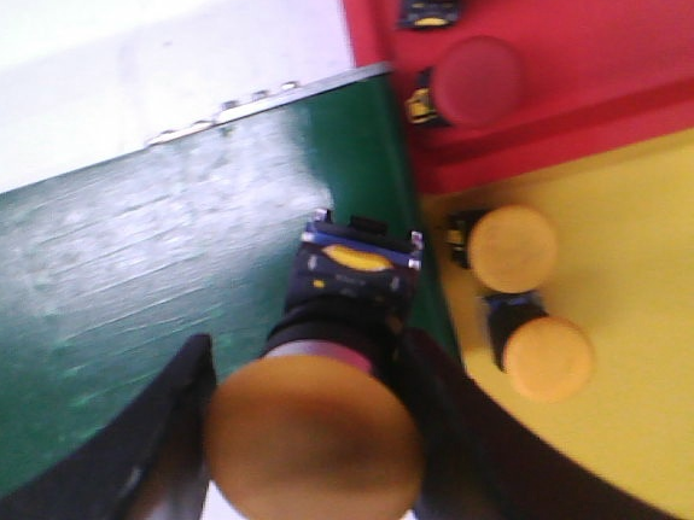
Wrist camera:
### Scanning the photo from its left edge to its right, does the centre come after or before the yellow button at 547,354?
before

### Would you need to add to the yellow button at 547,354's x-coordinate to reach the centre's x?
no

